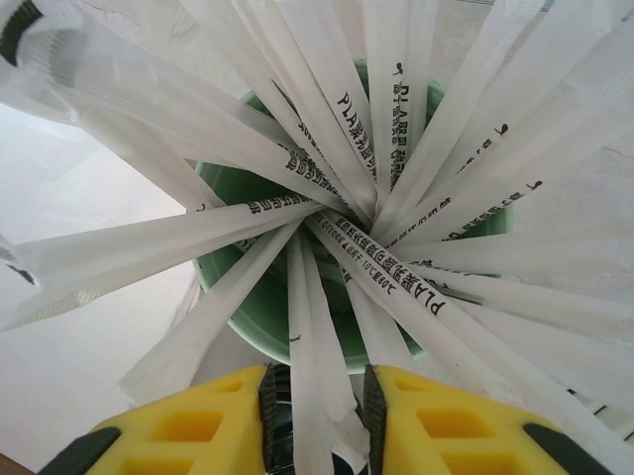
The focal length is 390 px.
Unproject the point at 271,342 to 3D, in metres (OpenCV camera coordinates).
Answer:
(-0.014, 0.036, 0.133)

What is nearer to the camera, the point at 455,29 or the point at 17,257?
the point at 17,257

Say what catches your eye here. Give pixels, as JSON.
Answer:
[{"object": "mint cup", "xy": [249, 298]}, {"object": "paper-wrapped sticks", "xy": [327, 328]}]

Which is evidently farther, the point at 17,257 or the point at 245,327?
the point at 245,327

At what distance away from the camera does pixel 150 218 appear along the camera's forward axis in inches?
9.01

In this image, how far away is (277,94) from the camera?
0.128 m

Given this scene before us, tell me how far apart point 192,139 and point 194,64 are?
0.227 meters

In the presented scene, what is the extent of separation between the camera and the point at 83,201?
233 millimetres

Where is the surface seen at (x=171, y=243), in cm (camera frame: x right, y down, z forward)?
(-3.8, 0.1, 10.6)

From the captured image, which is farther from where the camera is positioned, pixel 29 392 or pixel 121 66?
pixel 29 392

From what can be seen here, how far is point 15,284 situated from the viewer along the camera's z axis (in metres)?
0.234

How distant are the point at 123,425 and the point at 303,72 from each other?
0.339 ft

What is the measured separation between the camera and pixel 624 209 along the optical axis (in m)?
0.265

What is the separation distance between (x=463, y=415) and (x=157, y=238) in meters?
0.082

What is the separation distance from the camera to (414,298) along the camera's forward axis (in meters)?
0.122

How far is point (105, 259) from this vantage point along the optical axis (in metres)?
0.088

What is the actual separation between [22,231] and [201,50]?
179 mm

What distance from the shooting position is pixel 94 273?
0.084 m
